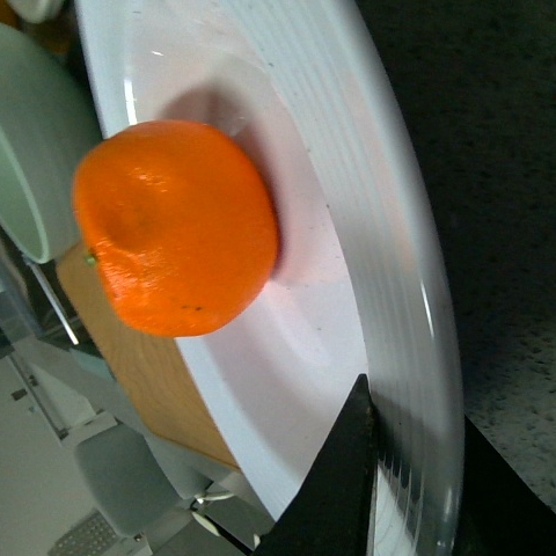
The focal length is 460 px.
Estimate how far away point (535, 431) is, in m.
0.143
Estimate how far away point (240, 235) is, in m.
0.142
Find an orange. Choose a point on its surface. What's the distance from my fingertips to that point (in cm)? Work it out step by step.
Where the fingertips would meet: at (384, 387), depth ≈ 10.0 cm
Orange: at (176, 214), depth ≈ 13.1 cm
Forward = object depth − fingertip depth = 13.1 − 10.0 = 3.1 cm
Right of the fingertips ≈ -5.6 cm
Down from the fingertips ≈ -4.2 cm
Total distance = √(forward² + right² + down²) = √(3.1² + (-5.6)² + (-4.2)²) = 7.7 cm
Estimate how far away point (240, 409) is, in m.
0.202
